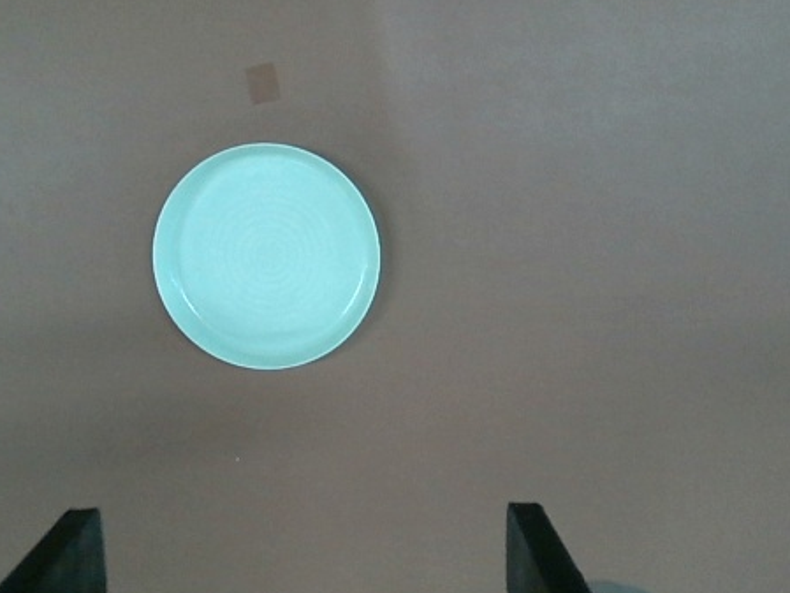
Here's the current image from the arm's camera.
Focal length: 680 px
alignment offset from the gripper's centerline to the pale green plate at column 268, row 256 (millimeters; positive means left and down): +60, -31
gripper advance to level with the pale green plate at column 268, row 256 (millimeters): 405
